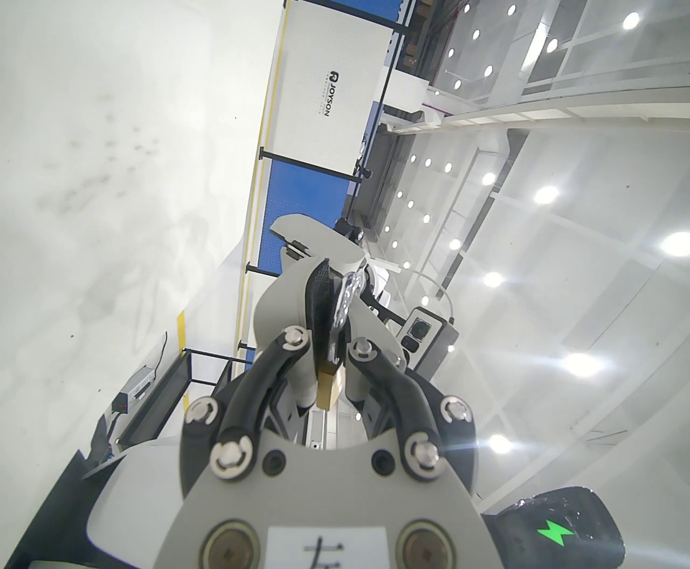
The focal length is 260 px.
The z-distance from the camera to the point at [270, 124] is 9.5 ft.
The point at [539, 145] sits 21.8 ft from the camera.
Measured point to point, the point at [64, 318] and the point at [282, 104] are 10.9 ft apart.
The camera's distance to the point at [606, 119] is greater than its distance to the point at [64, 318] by 16.6 ft.
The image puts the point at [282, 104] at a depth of 9.1 ft.
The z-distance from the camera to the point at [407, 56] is 30.1 ft.
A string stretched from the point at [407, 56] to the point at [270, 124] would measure 32.2 ft.
